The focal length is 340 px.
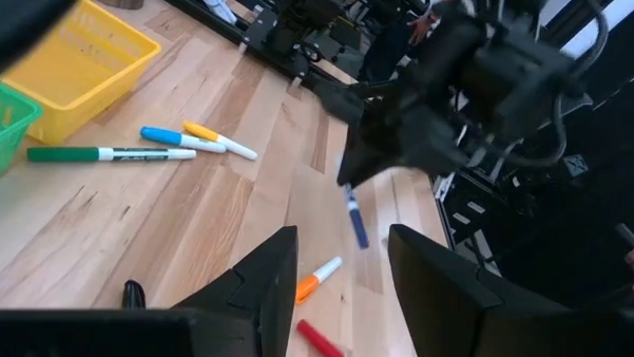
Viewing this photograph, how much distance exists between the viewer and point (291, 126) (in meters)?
0.509

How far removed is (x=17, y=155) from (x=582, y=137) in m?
2.561

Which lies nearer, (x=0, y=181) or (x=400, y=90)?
(x=0, y=181)

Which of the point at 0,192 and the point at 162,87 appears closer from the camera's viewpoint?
the point at 0,192

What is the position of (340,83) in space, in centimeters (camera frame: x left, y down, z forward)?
(-4.2, -17.1, 62.3)

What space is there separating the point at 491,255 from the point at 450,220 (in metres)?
1.833

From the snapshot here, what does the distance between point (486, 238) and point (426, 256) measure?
8.648 ft

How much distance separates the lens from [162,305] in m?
0.243

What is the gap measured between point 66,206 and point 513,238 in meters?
2.497

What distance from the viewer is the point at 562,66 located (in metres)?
0.252

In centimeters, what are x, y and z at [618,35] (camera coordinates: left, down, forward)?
(-189.6, -89.9, 214.6)

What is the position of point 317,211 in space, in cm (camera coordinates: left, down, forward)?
(0.0, 4.0, 41.1)

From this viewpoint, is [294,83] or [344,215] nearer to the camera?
[344,215]

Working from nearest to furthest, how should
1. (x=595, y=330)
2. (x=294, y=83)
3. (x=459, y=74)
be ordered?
(x=595, y=330) → (x=459, y=74) → (x=294, y=83)

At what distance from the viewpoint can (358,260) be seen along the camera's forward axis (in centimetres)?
39.3

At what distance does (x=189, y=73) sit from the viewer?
1.486 feet

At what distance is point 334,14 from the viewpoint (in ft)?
1.768

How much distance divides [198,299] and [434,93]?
29.1cm

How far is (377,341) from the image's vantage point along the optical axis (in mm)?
330

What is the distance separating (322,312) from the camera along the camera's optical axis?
0.318 metres

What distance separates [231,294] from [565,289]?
229.1 cm

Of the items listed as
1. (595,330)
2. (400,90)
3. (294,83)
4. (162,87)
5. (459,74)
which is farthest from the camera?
(294,83)

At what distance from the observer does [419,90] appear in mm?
309
